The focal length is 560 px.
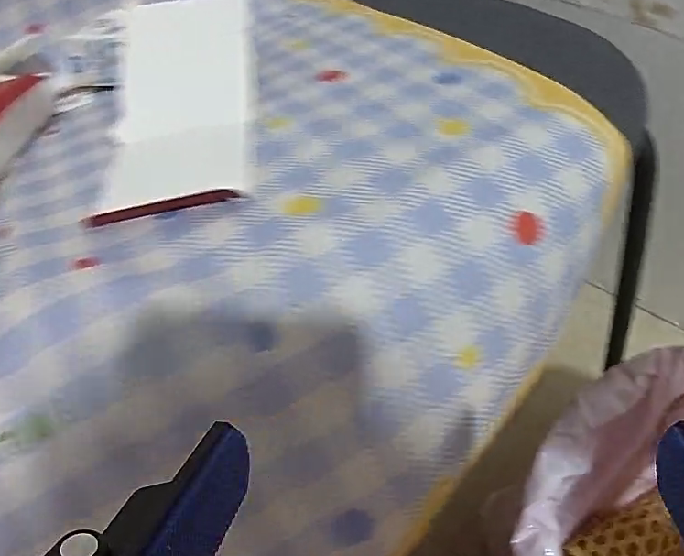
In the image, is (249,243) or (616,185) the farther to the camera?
(616,185)

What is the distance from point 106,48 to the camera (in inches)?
13.82

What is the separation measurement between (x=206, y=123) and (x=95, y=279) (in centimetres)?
13.3

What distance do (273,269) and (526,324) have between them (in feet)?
0.366

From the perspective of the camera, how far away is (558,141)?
257mm

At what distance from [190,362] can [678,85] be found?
0.575 meters

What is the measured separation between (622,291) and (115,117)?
1.313 feet

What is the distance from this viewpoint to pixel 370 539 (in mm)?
207

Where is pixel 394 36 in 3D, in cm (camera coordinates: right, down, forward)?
(3.1, -16.6, 36.3)

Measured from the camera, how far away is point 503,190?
239 mm

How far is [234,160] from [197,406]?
130mm

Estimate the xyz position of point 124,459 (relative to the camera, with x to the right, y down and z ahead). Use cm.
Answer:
(-8.0, 6.3, 18.4)

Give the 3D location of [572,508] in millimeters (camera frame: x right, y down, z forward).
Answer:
(171, 180, 382)

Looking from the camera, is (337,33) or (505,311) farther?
(337,33)

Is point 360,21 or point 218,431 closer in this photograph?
point 218,431

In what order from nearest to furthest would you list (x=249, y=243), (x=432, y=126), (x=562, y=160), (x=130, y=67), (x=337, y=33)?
(x=249, y=243) → (x=562, y=160) → (x=432, y=126) → (x=130, y=67) → (x=337, y=33)

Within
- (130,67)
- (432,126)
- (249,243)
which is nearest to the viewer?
(249,243)

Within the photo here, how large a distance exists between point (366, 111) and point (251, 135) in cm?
6.2

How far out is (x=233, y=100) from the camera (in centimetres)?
31.2

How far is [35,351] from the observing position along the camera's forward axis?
0.189 metres

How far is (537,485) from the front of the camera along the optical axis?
0.322 m

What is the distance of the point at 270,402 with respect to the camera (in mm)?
198

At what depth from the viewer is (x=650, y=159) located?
1.065 feet
